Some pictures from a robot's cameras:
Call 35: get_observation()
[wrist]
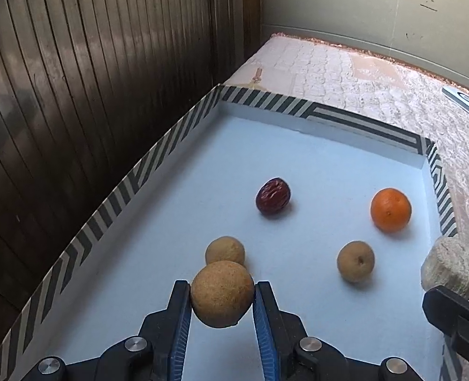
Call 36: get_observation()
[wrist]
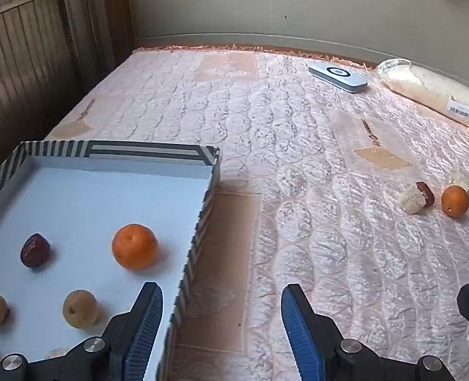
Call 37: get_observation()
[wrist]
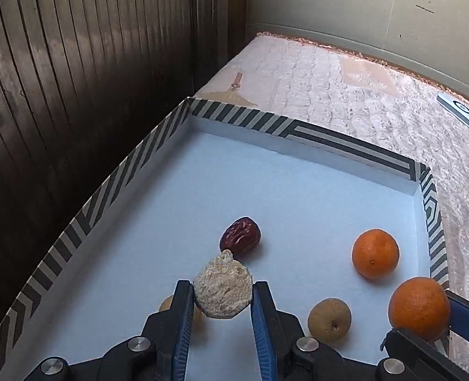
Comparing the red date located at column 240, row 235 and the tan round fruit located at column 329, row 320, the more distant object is the red date.
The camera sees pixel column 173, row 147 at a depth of 24 cm.
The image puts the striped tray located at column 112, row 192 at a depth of 18 cm.
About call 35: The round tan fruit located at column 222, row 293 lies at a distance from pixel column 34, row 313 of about 10 cm.
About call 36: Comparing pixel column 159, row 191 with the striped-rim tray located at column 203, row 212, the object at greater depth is pixel column 159, row 191.
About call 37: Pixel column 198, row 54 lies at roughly 57 cm from the camera.
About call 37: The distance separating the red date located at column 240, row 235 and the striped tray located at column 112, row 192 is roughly 9 cm.
